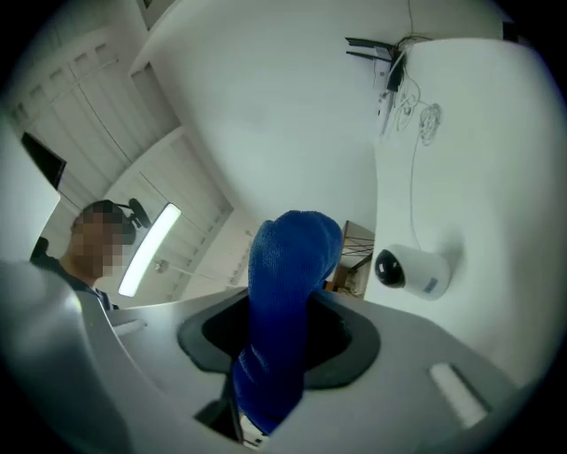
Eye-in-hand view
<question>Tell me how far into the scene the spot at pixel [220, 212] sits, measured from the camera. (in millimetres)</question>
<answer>Depth: 2330 mm.</answer>
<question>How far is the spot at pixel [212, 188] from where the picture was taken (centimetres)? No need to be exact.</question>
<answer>Looks like 197 cm.</answer>
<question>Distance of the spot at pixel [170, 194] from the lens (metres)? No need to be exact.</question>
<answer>1.37 m from the camera.</answer>
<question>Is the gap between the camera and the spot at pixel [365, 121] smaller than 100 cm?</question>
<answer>Yes.</answer>
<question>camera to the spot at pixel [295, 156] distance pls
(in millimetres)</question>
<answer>About 1034 mm.</answer>
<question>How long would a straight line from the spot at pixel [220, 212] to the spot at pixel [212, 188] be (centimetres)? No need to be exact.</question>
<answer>I get 51 cm.</answer>
